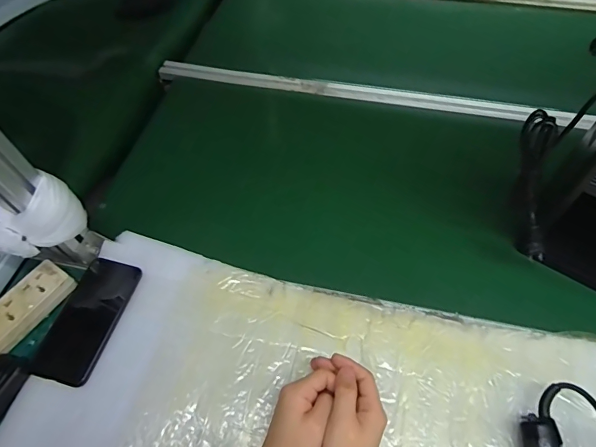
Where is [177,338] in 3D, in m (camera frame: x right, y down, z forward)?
(-0.156, 0.147, 0.532)

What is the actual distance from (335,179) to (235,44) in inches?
20.57

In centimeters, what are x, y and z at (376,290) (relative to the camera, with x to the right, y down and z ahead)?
(16.3, 13.5, 82.2)

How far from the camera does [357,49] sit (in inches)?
43.08

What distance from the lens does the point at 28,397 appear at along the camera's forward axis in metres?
0.50

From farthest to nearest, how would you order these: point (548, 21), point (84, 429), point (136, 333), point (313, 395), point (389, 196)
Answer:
point (548, 21)
point (389, 196)
point (136, 333)
point (84, 429)
point (313, 395)

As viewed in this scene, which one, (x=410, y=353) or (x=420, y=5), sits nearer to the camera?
(x=410, y=353)

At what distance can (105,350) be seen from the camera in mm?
525

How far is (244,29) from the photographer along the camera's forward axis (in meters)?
1.07

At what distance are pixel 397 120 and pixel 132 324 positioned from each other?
0.61m

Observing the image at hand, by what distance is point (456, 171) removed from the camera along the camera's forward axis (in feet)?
2.51

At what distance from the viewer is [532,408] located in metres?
0.47

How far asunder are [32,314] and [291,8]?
958mm

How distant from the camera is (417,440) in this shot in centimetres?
46.5

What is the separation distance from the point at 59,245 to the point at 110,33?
601 mm

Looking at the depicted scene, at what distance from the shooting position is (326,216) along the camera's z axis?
0.87 meters

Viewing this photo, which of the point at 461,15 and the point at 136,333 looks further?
the point at 461,15

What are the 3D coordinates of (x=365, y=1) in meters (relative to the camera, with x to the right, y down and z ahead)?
(0.187, -0.614, 1.039)

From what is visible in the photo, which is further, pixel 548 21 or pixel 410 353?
pixel 548 21

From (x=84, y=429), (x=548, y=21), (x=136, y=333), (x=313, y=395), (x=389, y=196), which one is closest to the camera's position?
(x=313, y=395)

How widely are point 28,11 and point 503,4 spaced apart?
1.23 meters

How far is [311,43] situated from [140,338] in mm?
913

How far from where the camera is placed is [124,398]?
0.50 meters
